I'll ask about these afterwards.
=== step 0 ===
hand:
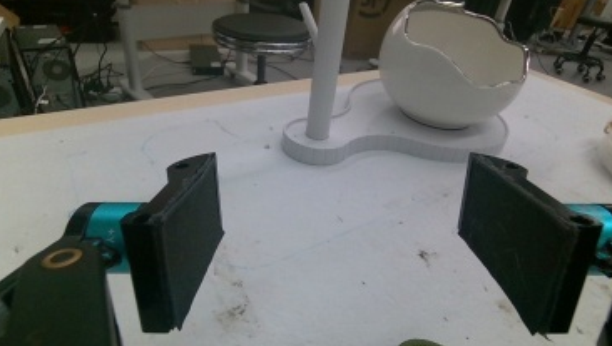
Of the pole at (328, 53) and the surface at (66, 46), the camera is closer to the pole at (328, 53).
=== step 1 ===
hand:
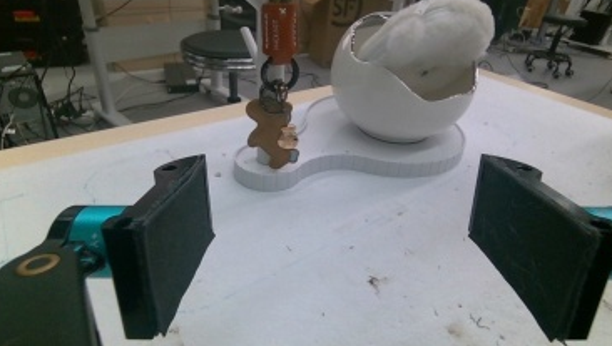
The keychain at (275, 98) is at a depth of 0.267 m.
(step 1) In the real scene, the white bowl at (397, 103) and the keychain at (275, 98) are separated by 0.105 m, point to point.
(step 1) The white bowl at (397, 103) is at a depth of 0.302 m.
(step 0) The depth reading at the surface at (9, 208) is 0.222 m.
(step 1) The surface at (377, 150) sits 0.338 m from the camera.
